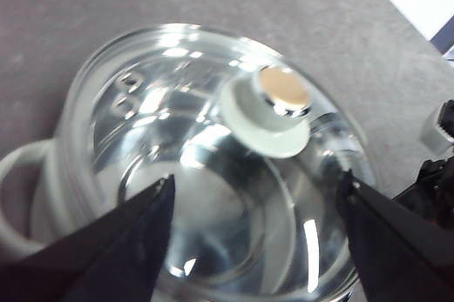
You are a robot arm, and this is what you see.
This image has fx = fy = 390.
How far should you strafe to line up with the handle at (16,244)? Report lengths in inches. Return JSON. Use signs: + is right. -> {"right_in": -4.7}
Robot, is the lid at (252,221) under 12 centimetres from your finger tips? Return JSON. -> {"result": false}
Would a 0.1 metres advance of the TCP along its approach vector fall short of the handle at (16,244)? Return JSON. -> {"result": false}
